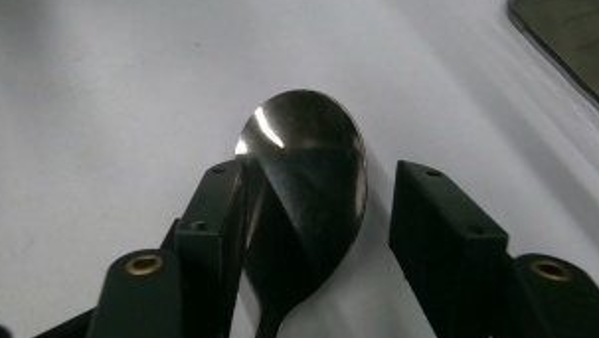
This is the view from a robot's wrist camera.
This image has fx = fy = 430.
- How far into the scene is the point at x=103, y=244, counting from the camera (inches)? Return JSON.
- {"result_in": 4.4}
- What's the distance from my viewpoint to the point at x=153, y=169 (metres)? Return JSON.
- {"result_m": 0.121}
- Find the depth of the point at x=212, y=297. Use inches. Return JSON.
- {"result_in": 2.4}
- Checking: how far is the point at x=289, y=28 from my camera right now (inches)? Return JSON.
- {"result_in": 5.6}
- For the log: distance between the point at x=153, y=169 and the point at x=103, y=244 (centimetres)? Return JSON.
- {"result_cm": 2.4}
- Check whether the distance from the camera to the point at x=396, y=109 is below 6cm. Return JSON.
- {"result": false}
